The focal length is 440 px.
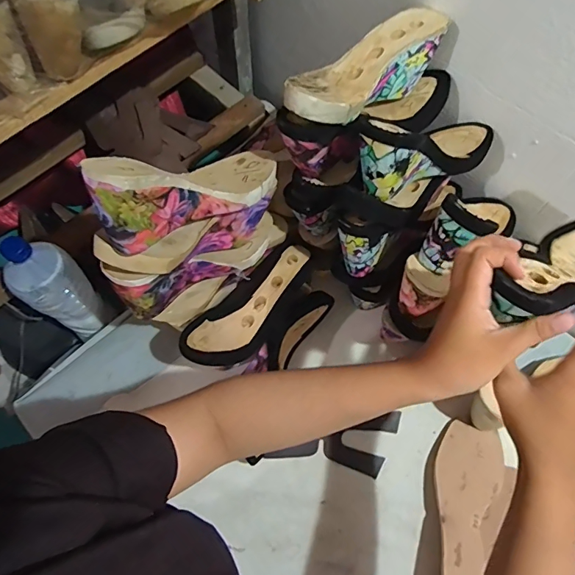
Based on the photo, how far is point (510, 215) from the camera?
0.60 meters

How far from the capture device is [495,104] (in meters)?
0.55

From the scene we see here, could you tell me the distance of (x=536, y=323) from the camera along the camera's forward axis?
31.9 centimetres

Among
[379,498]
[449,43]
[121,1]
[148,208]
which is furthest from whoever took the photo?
[379,498]

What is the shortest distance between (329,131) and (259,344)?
291 millimetres

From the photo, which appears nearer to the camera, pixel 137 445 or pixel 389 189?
pixel 137 445

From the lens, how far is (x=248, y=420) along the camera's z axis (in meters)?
0.37

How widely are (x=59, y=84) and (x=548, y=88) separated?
54.0 cm

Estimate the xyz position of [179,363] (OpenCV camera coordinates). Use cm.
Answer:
(-16.2, 11.4, 65.6)

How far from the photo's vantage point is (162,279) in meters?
0.48

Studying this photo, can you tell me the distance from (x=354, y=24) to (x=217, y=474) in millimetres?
657

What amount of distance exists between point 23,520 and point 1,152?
0.67 meters

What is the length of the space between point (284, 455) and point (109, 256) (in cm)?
36.0

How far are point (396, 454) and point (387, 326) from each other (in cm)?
18.1

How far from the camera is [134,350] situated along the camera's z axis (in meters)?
0.67

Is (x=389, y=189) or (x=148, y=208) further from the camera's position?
(x=389, y=189)

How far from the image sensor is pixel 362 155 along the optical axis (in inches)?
18.21

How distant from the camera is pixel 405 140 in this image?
42.8 cm

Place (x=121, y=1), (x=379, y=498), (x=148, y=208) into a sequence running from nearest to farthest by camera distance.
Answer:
(x=148, y=208) → (x=121, y=1) → (x=379, y=498)

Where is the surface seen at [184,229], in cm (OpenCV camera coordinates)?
(-12.2, -6.9, 51.7)

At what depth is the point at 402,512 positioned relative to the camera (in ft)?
1.92

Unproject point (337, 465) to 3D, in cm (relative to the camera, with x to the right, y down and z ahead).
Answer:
(6.9, 24.6, 60.5)

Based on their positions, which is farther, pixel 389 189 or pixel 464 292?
pixel 389 189
